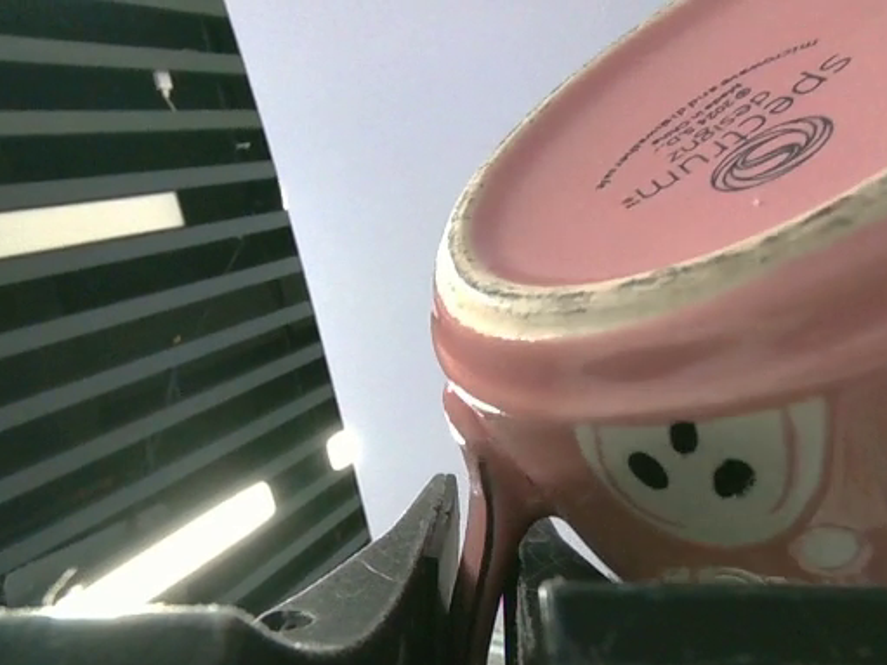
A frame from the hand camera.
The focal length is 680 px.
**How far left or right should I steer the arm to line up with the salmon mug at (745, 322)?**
Right 0.030 m

